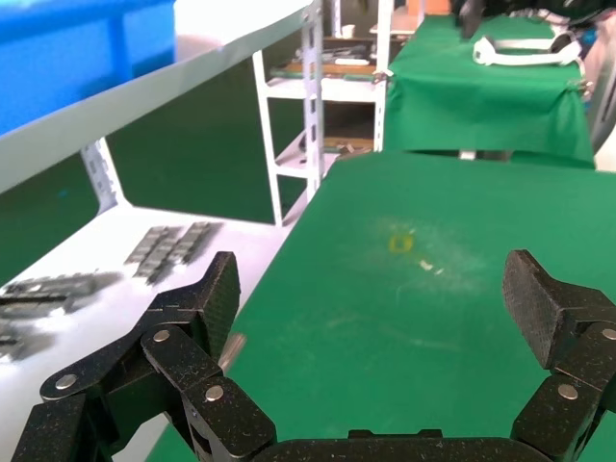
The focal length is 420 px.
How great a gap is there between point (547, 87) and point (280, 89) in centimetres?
87.8

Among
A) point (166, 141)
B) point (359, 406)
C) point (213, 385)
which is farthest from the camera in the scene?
point (166, 141)

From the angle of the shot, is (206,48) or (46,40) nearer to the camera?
(46,40)

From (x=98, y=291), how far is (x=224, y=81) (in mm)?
3811

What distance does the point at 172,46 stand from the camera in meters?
0.325

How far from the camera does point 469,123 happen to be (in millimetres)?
1317

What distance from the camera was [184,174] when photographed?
2640 millimetres

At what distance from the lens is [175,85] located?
33.0 centimetres

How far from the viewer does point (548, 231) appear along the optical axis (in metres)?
0.575

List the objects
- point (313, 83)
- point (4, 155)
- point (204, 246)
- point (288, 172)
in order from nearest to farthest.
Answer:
point (4, 155) < point (313, 83) < point (204, 246) < point (288, 172)

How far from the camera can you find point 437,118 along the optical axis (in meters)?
1.335

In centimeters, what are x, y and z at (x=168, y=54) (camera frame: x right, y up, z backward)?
(-10.4, 13.3, -32.4)

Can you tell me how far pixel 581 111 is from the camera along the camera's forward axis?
116.3 cm

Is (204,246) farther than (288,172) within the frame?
No

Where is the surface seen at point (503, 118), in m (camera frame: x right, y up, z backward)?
(0.618, 0.354, -1.276)

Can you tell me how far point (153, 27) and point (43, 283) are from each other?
555mm

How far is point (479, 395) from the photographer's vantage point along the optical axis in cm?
37.6

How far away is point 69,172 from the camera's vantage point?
2.734 meters

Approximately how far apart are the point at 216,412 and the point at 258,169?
2.603 metres

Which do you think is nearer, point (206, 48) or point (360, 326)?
point (206, 48)

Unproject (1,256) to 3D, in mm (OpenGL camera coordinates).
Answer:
(-1424, -120, -2055)

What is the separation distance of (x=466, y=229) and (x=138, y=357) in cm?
55.1

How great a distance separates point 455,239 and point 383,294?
0.511 ft
